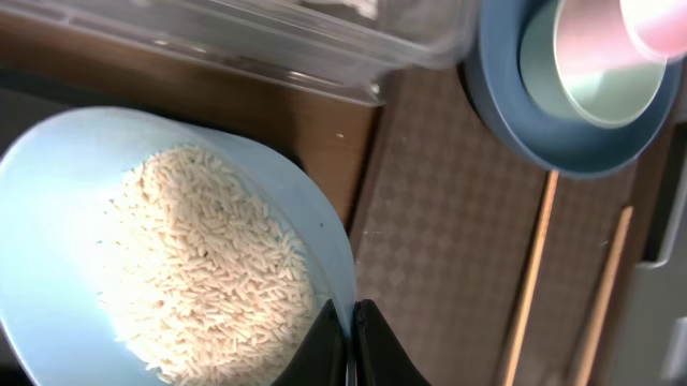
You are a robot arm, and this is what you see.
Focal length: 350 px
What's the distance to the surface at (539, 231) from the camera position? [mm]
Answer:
~319 mm
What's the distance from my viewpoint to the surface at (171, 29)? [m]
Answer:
~0.203 m
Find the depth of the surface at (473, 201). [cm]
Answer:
~29.5 cm
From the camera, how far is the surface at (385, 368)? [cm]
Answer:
~6.0 cm
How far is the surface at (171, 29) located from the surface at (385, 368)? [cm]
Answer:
~22.0 cm
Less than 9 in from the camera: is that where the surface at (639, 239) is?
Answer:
no
